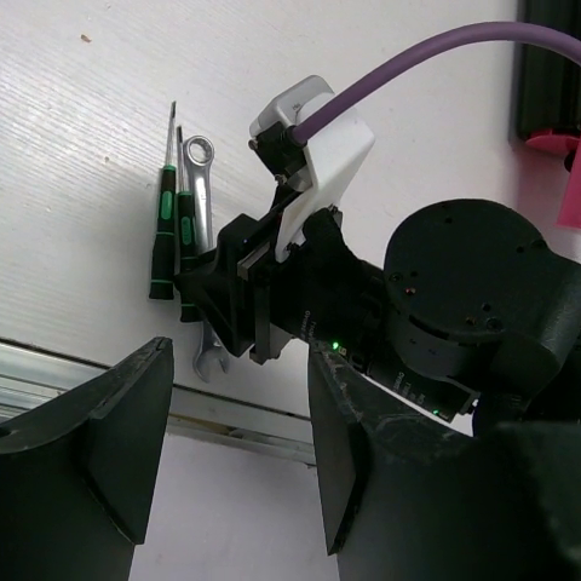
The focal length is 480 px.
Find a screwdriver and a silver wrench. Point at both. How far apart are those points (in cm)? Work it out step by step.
Screwdriver: at (164, 251), depth ≈ 34.6 cm
Silver wrench: at (199, 150), depth ≈ 36.6 cm
Gap across the image ≈ 8.3 cm
Depth gap = 36.6 − 34.6 = 2.0 cm
Total distance = √(gap across the image² + depth gap²) = √(8.3² + 2.0²) = 8.5 cm
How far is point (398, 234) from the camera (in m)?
0.178
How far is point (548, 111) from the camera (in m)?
0.514
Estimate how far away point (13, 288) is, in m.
0.309
